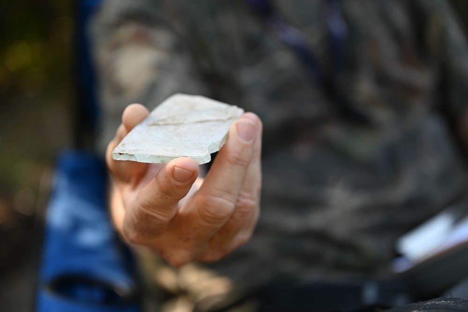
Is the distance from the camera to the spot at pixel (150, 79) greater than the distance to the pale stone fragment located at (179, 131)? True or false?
true
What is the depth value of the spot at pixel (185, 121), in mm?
370
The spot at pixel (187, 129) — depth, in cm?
36.2
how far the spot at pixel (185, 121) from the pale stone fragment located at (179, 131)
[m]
0.013
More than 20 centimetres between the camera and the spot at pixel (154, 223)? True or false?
true
